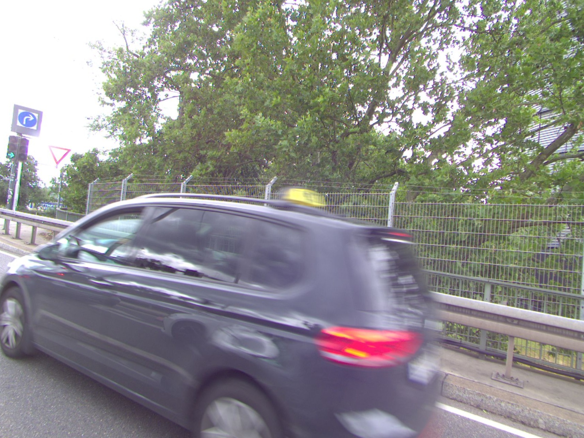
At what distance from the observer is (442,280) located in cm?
184

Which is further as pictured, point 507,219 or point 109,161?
point 109,161

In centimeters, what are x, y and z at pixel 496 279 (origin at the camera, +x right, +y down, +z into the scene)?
(323, 91, 553)

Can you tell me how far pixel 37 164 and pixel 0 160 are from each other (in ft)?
11.1

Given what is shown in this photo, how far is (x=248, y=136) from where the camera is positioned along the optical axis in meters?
8.83

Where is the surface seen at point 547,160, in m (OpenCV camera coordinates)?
(5.20, -1.14, 7.12)

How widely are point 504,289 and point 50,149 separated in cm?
1666

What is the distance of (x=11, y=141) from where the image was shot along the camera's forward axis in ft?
45.9

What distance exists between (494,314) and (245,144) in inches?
256

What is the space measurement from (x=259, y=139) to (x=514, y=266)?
6242mm

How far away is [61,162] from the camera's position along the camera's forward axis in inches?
607

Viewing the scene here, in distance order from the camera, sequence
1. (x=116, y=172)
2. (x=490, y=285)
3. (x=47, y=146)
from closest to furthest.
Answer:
(x=490, y=285)
(x=47, y=146)
(x=116, y=172)

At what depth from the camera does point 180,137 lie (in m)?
11.7

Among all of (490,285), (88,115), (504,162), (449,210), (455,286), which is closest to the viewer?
(455,286)

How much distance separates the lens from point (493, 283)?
459 centimetres

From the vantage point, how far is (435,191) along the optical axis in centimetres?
665

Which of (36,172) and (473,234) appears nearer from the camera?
(473,234)

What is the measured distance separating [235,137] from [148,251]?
5.66 m

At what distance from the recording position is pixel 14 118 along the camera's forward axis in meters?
14.1

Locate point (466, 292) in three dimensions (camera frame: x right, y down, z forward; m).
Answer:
(1.07, 0.43, 2.14)

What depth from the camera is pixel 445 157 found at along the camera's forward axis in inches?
262

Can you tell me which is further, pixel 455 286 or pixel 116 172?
pixel 116 172

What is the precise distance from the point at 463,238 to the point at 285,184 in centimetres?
459
